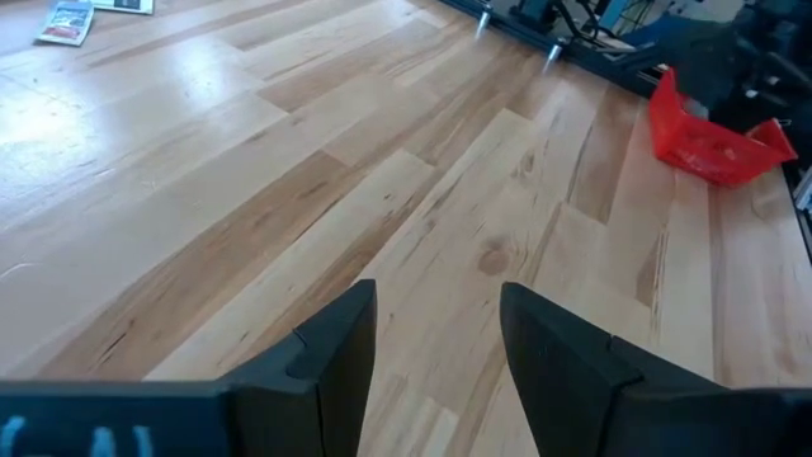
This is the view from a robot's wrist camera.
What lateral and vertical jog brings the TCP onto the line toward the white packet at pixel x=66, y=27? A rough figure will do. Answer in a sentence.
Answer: Slide 30 cm left and 10 cm up.
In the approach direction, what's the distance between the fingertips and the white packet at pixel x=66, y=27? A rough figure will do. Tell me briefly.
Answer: About 28 cm along the axis.
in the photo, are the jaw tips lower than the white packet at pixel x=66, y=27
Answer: Yes.
